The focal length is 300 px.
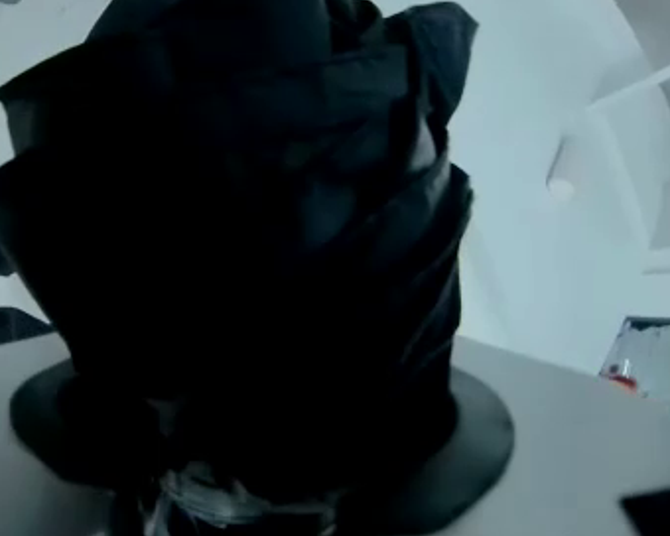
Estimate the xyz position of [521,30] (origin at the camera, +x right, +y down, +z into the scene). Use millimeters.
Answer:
(269, -283, 297)

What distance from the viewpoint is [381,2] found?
21.3 centimetres

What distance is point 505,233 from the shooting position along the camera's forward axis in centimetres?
27.5

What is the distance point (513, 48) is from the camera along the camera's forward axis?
28.6 centimetres

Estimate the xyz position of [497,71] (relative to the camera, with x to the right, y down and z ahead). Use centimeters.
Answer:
(19.0, -19.6, 27.1)

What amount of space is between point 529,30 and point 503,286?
0.34 meters

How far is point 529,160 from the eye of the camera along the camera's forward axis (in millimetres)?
288

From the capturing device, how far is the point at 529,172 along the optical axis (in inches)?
11.32

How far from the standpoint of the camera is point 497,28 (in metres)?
0.28

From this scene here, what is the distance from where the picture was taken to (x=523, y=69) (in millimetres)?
291

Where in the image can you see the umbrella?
(241, 225)

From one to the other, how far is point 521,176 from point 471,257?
4.17 inches

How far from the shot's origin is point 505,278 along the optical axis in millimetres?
279
